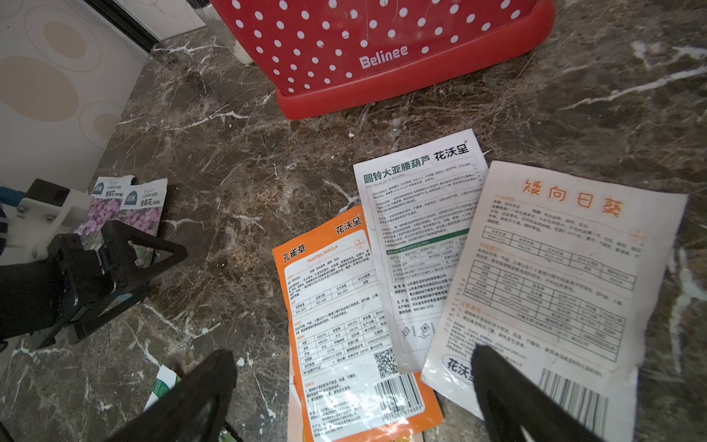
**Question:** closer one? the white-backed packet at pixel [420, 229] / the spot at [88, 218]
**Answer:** The white-backed packet at pixel [420, 229]

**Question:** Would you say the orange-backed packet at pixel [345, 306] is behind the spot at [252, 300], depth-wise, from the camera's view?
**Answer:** No

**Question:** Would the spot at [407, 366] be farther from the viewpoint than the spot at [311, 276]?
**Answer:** No

